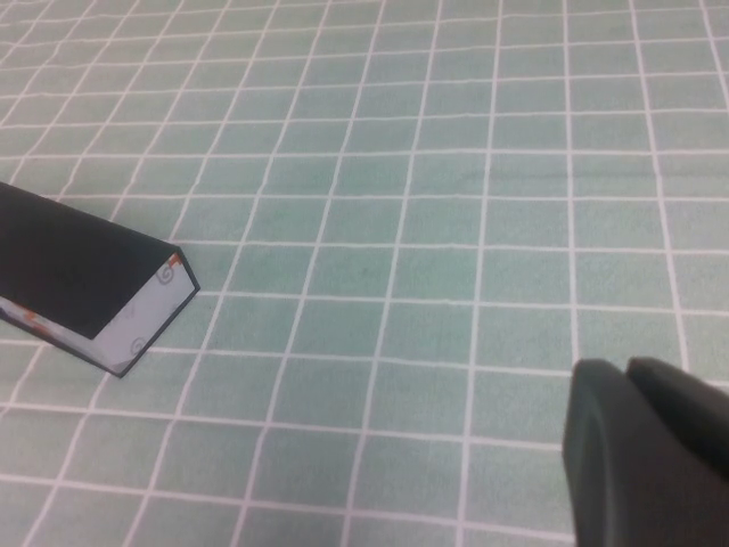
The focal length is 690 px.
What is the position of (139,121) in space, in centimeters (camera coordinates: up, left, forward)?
(12.4, 16.6, 51.9)

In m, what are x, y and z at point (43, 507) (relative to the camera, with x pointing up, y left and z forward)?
(-0.102, 0.148, 0.325)

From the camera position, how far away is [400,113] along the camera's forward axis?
0.481 metres

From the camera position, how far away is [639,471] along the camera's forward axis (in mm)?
65

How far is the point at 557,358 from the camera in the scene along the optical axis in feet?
1.109

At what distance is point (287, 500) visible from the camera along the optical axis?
0.310m

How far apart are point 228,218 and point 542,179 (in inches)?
7.69

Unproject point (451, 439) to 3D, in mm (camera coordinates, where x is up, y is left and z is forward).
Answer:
(-70, -41, 318)

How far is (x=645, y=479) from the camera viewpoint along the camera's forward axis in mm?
62

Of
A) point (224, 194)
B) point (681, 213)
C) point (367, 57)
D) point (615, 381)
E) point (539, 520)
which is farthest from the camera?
point (367, 57)

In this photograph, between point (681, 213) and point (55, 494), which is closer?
point (55, 494)

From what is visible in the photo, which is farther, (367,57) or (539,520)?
(367,57)

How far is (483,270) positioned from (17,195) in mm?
283

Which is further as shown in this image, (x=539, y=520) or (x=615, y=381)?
(x=539, y=520)

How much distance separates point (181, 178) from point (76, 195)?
73 millimetres

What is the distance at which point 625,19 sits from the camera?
0.515 meters

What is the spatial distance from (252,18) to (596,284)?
0.394 metres

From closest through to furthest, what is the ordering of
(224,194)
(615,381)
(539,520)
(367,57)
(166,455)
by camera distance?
(615,381)
(539,520)
(166,455)
(224,194)
(367,57)

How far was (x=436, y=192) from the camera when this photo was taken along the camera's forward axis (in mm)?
425

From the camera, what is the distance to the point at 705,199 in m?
0.391

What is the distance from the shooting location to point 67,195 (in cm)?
47.4

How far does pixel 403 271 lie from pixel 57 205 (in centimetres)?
20.9

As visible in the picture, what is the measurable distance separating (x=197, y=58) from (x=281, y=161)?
0.165 m
